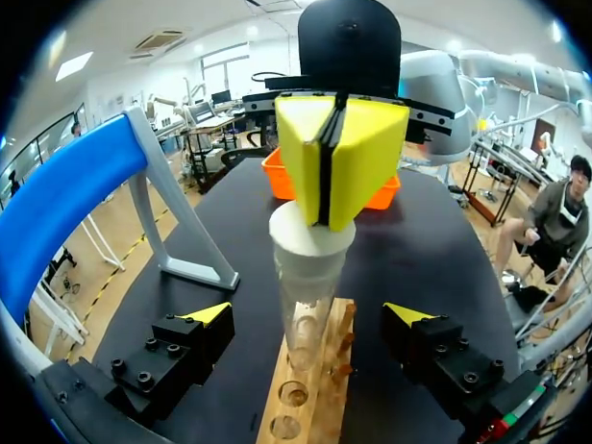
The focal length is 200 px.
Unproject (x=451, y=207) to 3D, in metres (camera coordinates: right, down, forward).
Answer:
(0.411, -0.045, 0.429)

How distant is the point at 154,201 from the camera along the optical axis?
2.156 m

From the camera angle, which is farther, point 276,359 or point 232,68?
point 232,68

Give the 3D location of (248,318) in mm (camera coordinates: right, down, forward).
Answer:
(-65, 128, 246)

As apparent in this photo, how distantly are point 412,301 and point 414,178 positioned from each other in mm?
445

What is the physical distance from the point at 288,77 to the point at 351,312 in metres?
0.220

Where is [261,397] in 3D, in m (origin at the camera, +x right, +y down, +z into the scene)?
(-0.041, 0.193, 0.162)

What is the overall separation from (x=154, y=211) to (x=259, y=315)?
2.348 meters

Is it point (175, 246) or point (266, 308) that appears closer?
point (266, 308)

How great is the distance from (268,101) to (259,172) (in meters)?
0.486

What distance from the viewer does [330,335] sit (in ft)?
0.680

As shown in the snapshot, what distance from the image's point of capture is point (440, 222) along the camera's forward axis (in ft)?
1.246

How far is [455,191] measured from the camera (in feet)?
5.825

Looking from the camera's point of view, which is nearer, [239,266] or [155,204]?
[239,266]

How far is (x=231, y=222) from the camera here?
41.2 centimetres

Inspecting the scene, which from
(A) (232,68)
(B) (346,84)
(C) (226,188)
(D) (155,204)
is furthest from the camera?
(A) (232,68)

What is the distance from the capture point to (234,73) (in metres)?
4.417

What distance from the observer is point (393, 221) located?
389 millimetres

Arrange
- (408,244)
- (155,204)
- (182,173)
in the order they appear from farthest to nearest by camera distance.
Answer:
(182,173) > (155,204) > (408,244)

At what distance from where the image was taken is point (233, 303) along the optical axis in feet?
0.869

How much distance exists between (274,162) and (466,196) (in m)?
2.510

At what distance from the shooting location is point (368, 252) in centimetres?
32.8

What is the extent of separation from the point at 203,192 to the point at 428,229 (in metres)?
2.230
